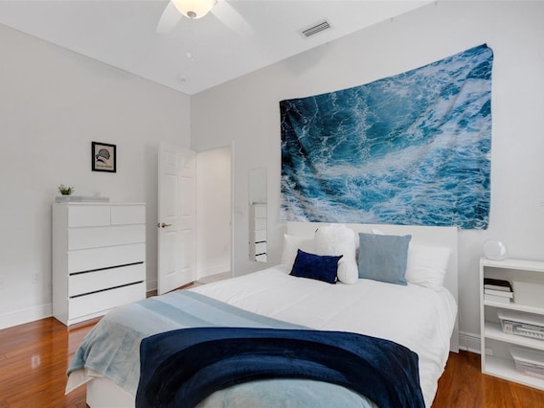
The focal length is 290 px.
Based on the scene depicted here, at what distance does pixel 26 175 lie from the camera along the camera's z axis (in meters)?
2.92

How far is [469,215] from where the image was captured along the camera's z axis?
7.60 feet

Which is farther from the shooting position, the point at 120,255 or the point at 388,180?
the point at 120,255

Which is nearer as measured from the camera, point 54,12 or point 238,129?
point 54,12

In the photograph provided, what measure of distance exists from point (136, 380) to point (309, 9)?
9.84ft

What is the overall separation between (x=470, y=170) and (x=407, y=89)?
0.91 m

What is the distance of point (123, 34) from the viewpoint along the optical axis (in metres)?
2.89

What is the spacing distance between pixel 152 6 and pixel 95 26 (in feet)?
2.49

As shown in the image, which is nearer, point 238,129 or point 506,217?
point 506,217

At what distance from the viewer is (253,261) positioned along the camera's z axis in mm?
3733

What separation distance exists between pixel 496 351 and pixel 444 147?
1660 mm

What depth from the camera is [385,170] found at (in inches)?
107

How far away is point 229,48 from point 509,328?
3568 mm

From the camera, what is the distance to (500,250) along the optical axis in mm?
2100

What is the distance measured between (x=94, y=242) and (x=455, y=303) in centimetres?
339

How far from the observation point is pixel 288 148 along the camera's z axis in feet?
11.1

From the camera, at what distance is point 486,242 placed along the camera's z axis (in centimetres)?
218

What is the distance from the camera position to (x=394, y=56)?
2.72m

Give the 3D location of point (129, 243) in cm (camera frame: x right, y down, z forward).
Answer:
(-166, 46, 330)

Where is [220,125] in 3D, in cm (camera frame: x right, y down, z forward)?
(-75, -113, 413)

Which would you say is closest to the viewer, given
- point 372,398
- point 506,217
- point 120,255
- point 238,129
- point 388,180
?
point 372,398

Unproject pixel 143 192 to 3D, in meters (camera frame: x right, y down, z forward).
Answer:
(-1.80, -0.17, 3.96)

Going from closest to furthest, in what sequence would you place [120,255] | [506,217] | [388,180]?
[506,217] → [388,180] → [120,255]
